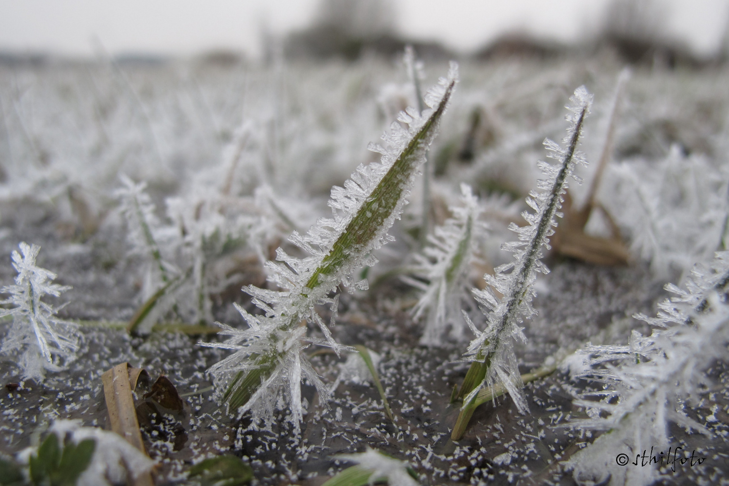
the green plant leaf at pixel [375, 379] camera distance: 8.1 cm
